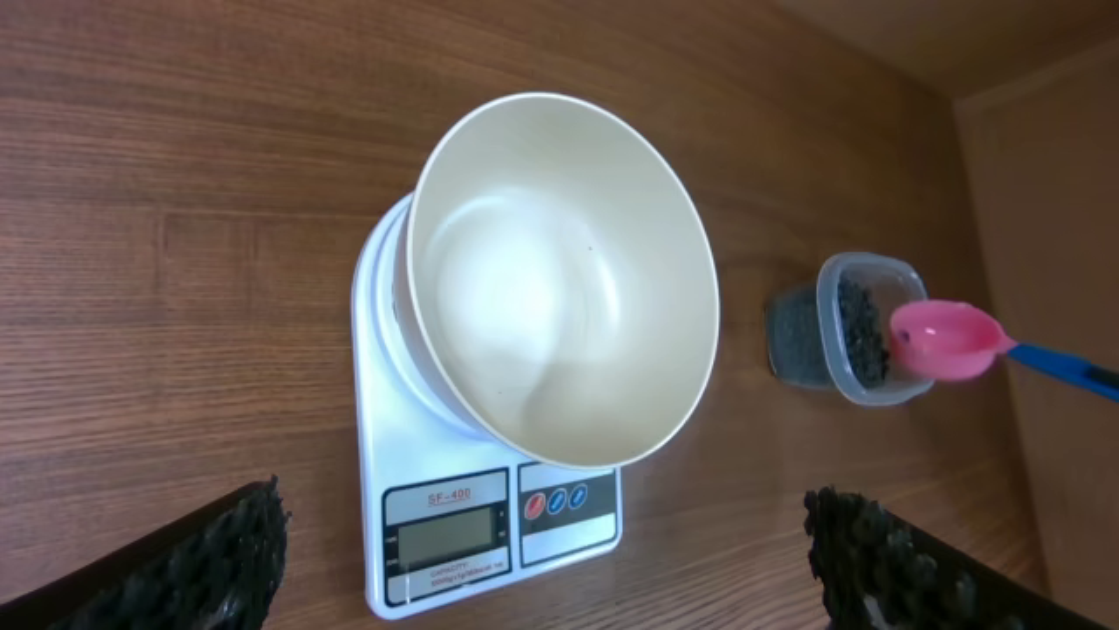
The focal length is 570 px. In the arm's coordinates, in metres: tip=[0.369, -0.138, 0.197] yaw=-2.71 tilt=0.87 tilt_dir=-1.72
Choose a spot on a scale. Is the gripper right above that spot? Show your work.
Scale: pixel (483, 517)
Where the gripper would land: (315, 474)
Offset right in the image ≈ 0.081 m
Offset up in the image ≈ -0.021 m
Image right, in the arm's axes = (cos(yaw), sin(yaw)) = (cos(-2.71), sin(-2.71)) = (-0.908, -0.418)
Image up, in the arm's axes = (-sin(yaw), cos(yaw)) = (0.418, -0.908)
Move = offset right × image right + offset up × image up = 0.081 × (-0.908, -0.418) + (-0.021) × (0.418, -0.908) = (-0.082, -0.015) m
New position = tip + move = (0.369, -0.138) + (-0.082, -0.015) = (0.287, -0.153) m
Length of the move = √((-0.082)² + (-0.015)²) = 0.083 m
Lined up (within 0.02 m)? 0.083 ≥ 0.02, so no
